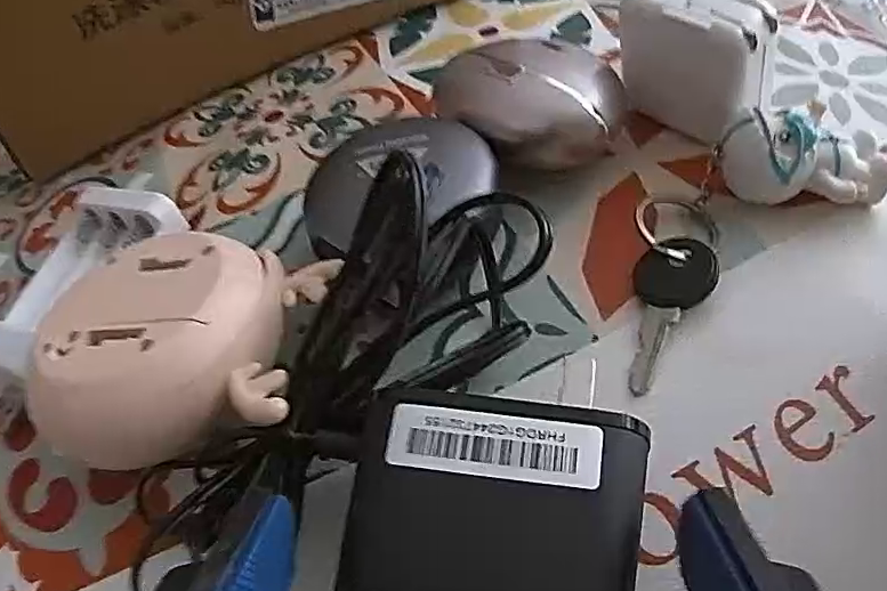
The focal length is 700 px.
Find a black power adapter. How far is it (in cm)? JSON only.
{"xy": [499, 527], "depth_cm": 11.5}
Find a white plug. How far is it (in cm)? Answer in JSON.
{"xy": [693, 59], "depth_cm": 18.5}
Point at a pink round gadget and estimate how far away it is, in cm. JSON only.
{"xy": [151, 367], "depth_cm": 13.6}
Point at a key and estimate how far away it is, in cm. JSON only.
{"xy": [670, 288], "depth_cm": 17.1}
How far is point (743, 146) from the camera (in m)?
0.175
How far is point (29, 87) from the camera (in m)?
0.219
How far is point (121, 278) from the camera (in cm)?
16.1
